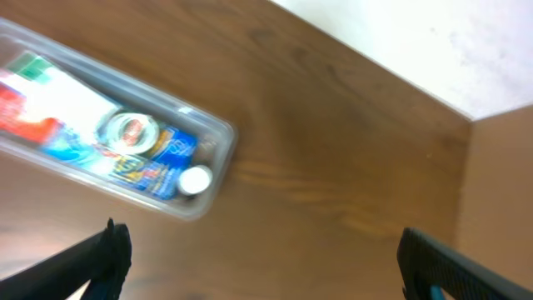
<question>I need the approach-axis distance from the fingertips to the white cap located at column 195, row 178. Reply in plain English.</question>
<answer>For the fingertips to be even with the white cap located at column 195, row 178, the arm must advance 20.7 cm.</answer>
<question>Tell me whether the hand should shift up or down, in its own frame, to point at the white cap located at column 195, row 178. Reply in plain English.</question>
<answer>In the tool frame, pointing straight at the white cap located at column 195, row 178 requires the gripper to move down.</answer>
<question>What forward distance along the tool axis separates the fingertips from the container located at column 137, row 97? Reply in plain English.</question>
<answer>The forward distance from the fingertips along the approach axis to the container is 35.4 cm.</answer>
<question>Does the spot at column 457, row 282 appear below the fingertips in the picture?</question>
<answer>Yes.</answer>
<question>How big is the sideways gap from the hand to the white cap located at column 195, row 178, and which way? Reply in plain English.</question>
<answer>The TCP must translate sideways to align with the white cap located at column 195, row 178, by 8.4 cm to the left.</answer>
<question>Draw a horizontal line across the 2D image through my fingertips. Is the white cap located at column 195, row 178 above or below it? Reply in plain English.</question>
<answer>In the 2D image, the white cap located at column 195, row 178 is above the fingertips.</answer>
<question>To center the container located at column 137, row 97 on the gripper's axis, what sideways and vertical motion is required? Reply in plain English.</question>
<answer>To line the gripper up with the container located at column 137, row 97 in its own frame, it should move 20.5 cm to the left and 3.2 cm down.</answer>
